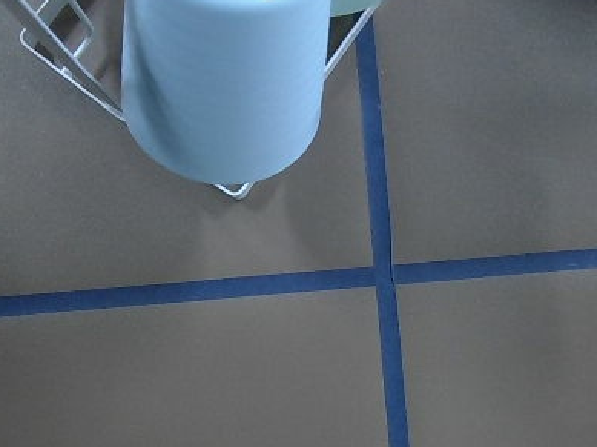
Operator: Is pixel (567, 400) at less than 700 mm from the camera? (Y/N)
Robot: Y
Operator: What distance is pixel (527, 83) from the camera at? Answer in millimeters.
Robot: 360 mm
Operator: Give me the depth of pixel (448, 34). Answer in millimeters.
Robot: 363 mm
